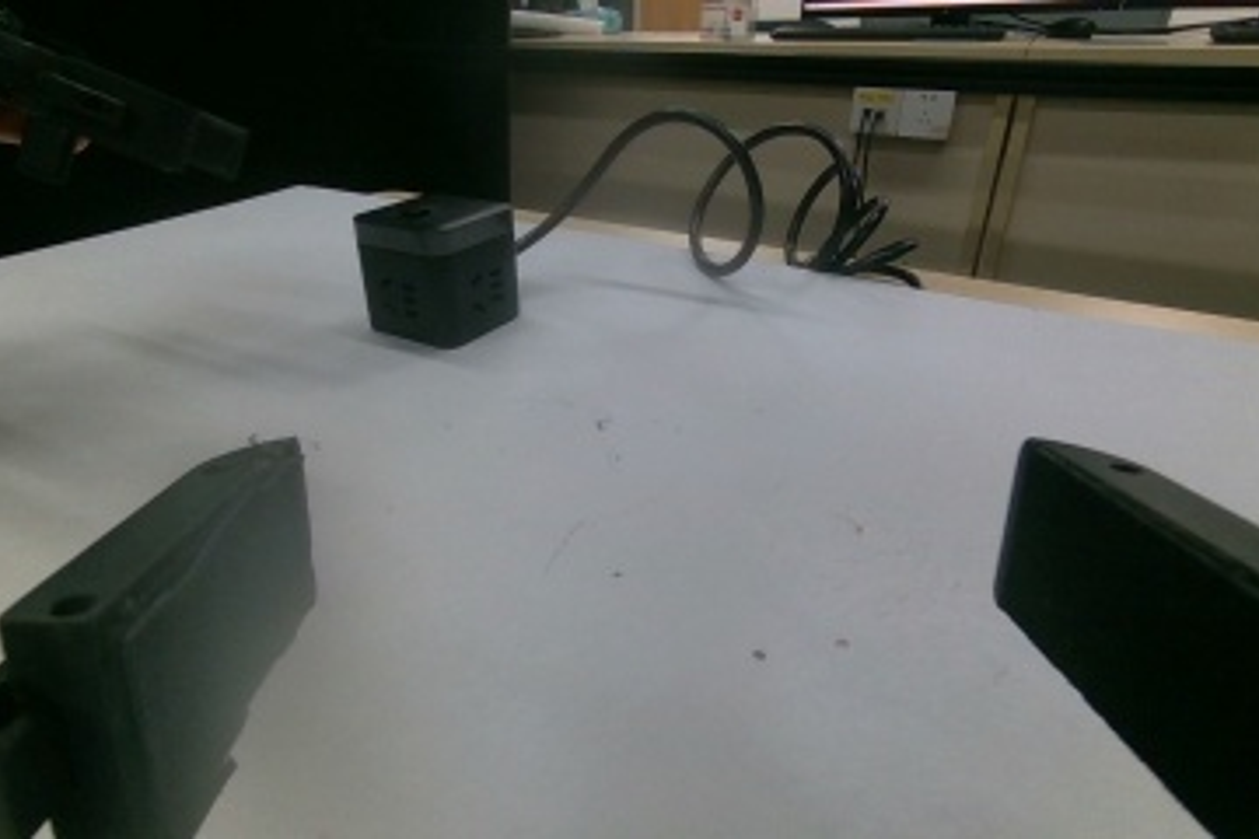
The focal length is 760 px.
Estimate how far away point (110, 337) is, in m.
0.381
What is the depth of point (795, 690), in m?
0.181
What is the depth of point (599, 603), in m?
0.208
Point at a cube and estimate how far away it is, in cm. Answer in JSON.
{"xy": [435, 267], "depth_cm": 34.2}
